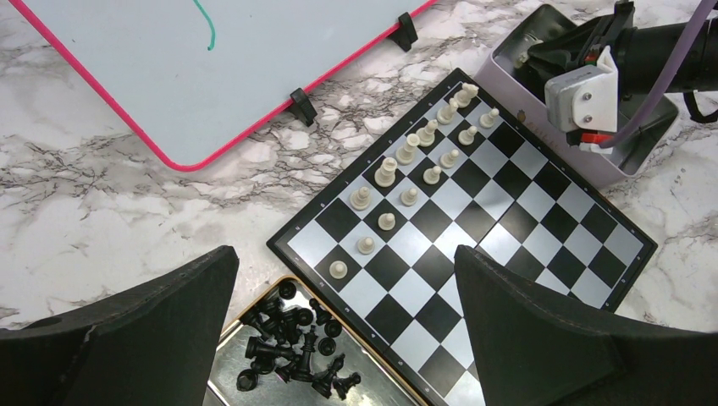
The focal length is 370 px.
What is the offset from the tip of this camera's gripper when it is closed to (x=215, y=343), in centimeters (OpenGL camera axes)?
(-4.4, -2.9, 2.2)

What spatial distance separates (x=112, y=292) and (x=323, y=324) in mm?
188

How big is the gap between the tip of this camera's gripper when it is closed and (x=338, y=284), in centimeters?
18.7

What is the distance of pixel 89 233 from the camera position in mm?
330

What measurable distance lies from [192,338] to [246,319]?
215mm

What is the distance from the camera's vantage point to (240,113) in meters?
0.337

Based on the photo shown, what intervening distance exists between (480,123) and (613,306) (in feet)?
0.736

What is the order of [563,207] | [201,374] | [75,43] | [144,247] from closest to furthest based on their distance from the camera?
[201,374] → [75,43] → [144,247] → [563,207]

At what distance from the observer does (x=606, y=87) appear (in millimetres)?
281

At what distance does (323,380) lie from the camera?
12.22 inches

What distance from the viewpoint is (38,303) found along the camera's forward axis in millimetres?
310

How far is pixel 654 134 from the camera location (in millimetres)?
396

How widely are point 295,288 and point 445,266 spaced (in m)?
0.141

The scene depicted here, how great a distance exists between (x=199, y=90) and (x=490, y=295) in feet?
0.968

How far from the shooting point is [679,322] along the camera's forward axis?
376 millimetres

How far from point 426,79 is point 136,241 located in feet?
1.119

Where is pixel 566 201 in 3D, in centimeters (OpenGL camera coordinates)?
(21.2, 0.6, -37.9)

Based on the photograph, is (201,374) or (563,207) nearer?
(201,374)

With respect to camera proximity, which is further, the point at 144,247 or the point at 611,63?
the point at 144,247

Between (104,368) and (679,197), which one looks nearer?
(104,368)

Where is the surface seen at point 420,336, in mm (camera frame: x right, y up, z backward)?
(51, -115, -325)

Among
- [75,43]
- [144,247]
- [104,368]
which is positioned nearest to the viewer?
[104,368]

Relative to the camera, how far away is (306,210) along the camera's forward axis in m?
0.343

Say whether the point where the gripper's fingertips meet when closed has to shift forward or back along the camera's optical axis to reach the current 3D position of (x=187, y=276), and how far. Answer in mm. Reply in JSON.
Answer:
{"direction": "back", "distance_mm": 41}

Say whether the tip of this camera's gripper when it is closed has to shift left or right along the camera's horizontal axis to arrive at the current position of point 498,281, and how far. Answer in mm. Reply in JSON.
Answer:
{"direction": "right", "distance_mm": 46}

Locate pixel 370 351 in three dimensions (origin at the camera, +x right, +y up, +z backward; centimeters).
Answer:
(0.7, -12.0, -30.4)

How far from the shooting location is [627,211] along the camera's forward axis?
0.403 metres
